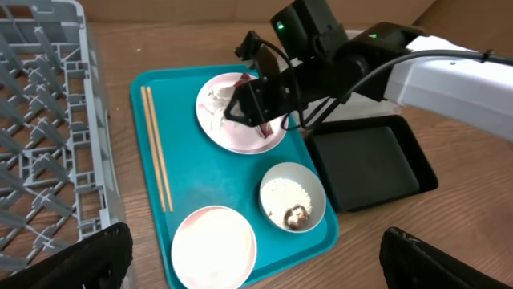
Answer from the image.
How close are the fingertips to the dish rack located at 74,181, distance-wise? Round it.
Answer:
roughly 39 cm
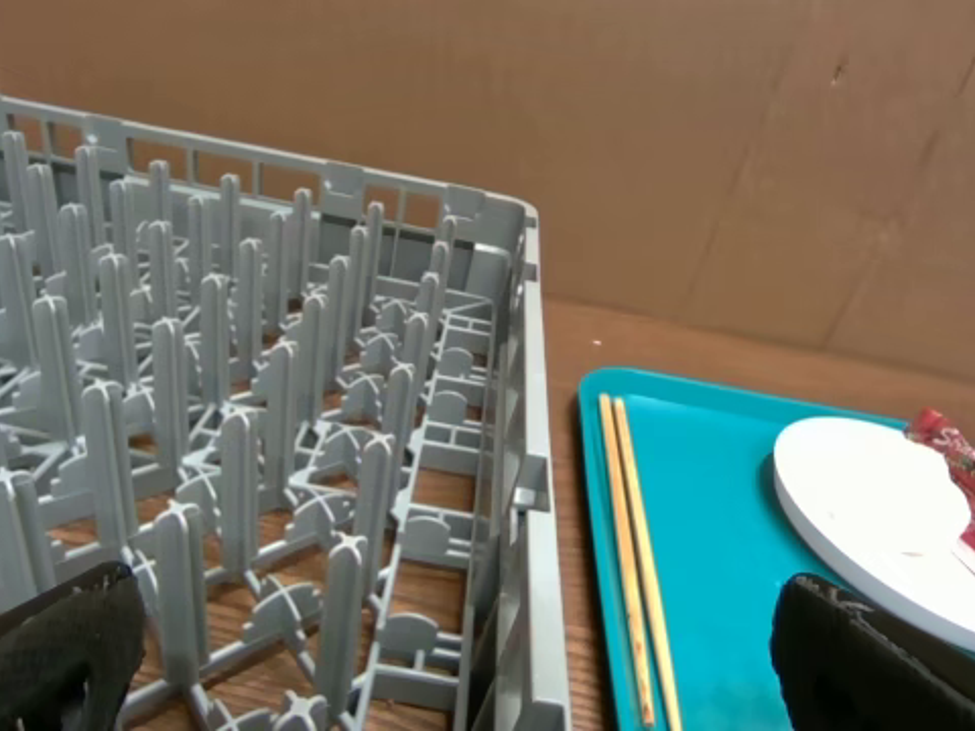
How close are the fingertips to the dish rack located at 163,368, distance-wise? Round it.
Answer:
roughly 23 cm
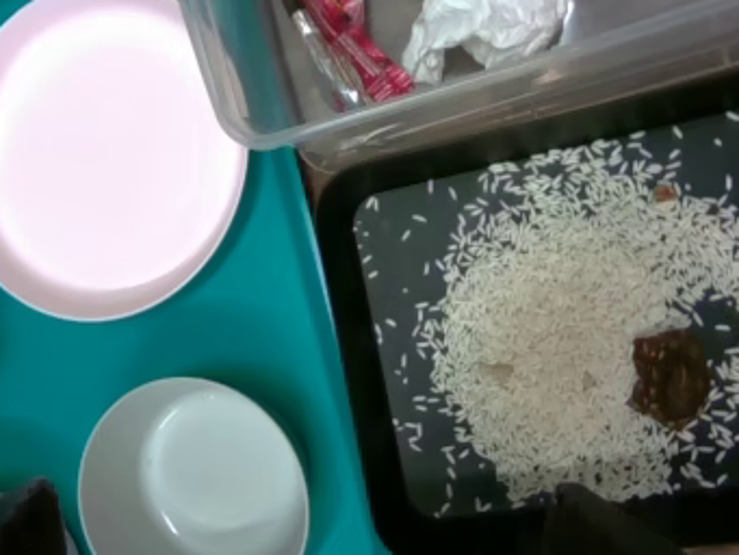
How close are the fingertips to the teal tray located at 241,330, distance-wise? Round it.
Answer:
roughly 29 cm
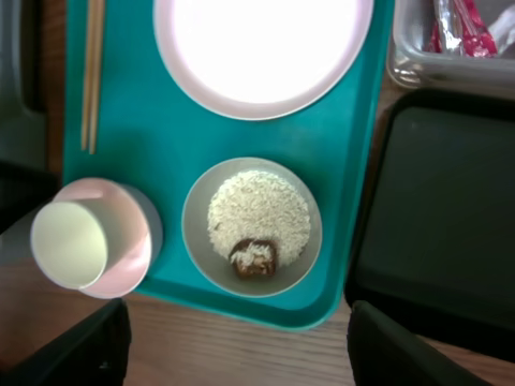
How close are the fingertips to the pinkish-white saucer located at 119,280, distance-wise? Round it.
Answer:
roughly 29 cm
